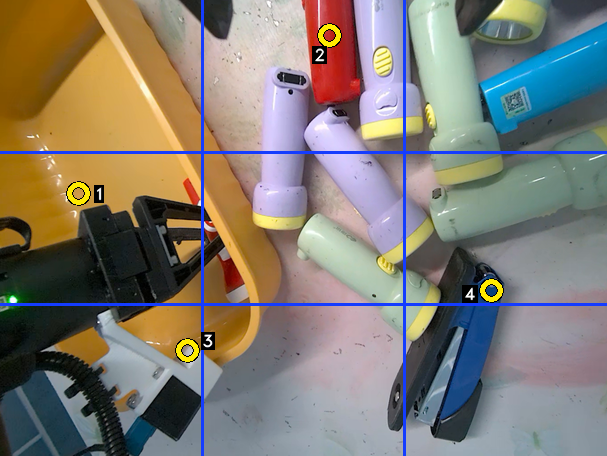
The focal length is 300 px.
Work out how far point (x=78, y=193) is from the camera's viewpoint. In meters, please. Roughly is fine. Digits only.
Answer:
0.39
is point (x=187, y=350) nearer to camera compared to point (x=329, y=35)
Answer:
No.
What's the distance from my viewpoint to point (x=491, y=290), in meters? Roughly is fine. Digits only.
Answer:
0.21
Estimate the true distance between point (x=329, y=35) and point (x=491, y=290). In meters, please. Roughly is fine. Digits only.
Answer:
0.21
